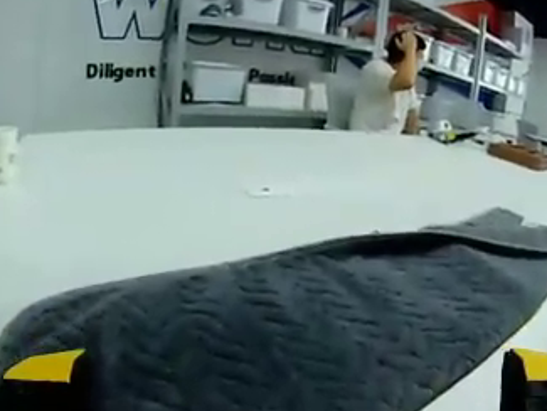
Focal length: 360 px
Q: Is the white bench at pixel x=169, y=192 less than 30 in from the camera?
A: Yep
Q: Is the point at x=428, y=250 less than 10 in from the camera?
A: Nope
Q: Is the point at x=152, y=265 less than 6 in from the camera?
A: Nope
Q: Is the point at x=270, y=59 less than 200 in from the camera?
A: Yep
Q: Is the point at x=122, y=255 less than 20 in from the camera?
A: Yep
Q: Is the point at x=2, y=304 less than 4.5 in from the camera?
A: Nope
